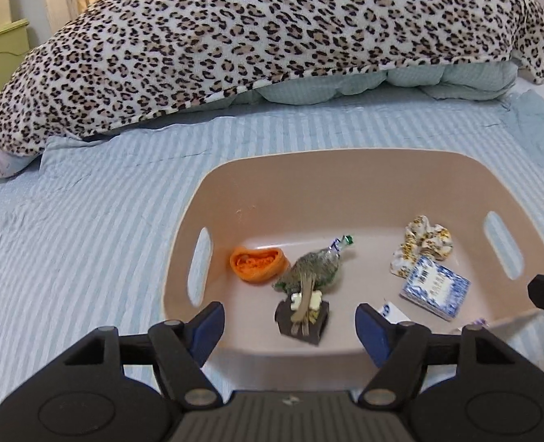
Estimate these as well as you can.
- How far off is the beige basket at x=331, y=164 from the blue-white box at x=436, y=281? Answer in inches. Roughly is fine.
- ~6 inches
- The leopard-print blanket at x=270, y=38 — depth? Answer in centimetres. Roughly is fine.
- ~51 centimetres
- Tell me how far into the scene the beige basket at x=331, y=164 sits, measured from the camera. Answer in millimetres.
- ~299 millimetres
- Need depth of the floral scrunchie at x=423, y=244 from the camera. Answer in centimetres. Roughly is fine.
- ~31 centimetres
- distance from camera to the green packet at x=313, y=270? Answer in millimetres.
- ~293 millimetres
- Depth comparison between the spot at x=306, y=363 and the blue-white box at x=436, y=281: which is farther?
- the blue-white box at x=436, y=281
